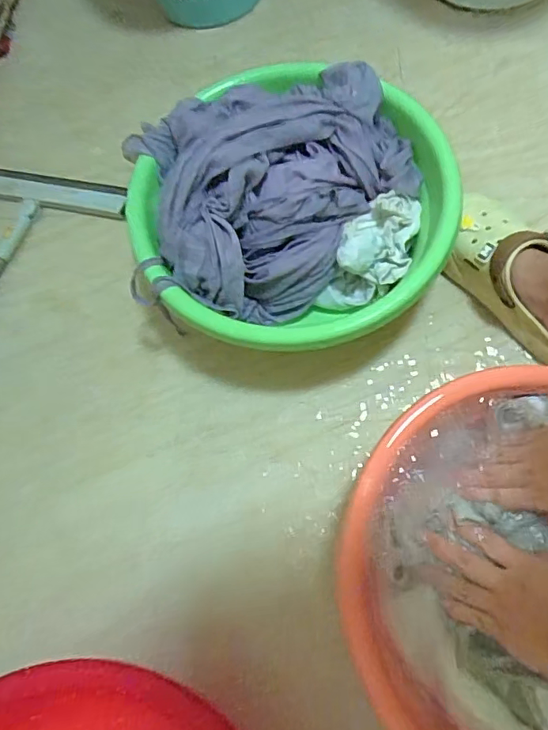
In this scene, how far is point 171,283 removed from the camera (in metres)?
0.550

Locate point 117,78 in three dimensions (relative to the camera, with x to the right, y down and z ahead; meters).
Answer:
(-0.240, -0.442, 0.784)

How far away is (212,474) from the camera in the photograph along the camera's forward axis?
62.9 centimetres

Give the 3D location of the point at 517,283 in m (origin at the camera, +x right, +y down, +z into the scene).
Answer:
(0.263, -0.088, 0.537)

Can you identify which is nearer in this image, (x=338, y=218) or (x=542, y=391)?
(x=542, y=391)

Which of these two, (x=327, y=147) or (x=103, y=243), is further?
(x=103, y=243)

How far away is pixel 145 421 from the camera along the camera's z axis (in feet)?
2.209

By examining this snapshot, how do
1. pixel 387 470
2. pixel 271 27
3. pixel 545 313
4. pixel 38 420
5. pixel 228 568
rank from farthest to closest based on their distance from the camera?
1. pixel 271 27
2. pixel 38 420
3. pixel 228 568
4. pixel 545 313
5. pixel 387 470

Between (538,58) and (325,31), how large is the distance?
337 mm

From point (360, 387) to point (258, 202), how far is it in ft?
0.800

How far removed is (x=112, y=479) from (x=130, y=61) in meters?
0.621

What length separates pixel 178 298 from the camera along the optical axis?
54.4 cm

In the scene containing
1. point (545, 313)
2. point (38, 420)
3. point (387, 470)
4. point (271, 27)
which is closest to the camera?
point (387, 470)

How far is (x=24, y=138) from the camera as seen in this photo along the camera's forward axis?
80.1cm

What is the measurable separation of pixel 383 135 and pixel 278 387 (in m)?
0.326

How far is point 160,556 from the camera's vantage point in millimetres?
616

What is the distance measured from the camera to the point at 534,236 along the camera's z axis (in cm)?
54.4

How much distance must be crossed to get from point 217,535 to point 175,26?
0.765m

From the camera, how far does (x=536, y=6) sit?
28.61 inches

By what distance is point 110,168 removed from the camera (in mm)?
770

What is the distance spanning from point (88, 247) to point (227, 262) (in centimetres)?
27.0

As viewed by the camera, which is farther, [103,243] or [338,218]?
[103,243]

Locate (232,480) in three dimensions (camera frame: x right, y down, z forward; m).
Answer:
(-0.044, 0.125, 0.624)
